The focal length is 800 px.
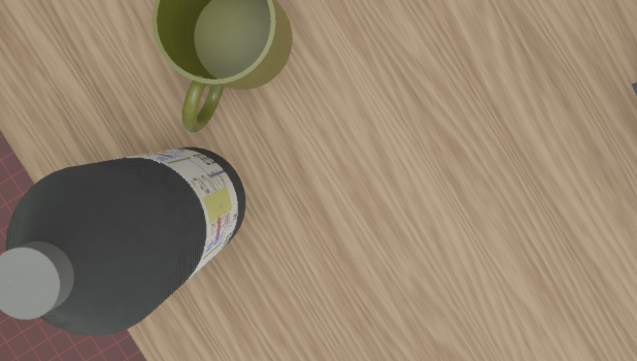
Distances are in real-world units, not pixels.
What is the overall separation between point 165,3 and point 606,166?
13.83 inches

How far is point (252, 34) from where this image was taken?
619 mm

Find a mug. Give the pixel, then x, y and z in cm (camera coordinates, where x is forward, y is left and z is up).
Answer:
(220, 32), at (62.0, 7.6, 11.5)

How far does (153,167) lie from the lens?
0.45 m

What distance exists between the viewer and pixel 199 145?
2.075 ft

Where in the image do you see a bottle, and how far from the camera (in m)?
[115, 238], 0.370 m

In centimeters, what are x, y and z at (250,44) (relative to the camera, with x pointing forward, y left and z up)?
(62.0, 5.2, 10.5)

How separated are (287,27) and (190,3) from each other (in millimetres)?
72

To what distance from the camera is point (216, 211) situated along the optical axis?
0.52 meters

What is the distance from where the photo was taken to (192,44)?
0.61 meters

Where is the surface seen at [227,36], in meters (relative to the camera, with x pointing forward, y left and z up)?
(0.620, 0.071, 0.111)

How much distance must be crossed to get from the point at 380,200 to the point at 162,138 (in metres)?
0.18

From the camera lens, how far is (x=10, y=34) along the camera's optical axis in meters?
0.64

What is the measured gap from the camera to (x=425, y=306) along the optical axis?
63.2 cm

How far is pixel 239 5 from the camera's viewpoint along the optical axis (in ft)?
2.03
